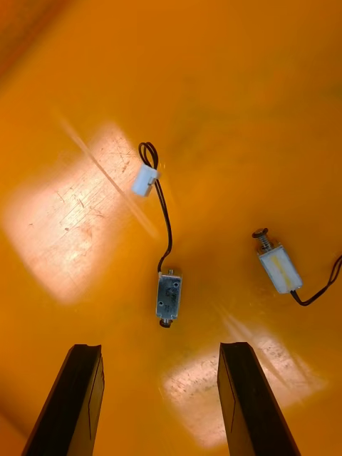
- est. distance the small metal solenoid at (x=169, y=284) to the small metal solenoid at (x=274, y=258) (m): 0.046
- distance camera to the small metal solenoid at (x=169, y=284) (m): 0.124
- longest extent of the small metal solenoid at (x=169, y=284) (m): 0.028
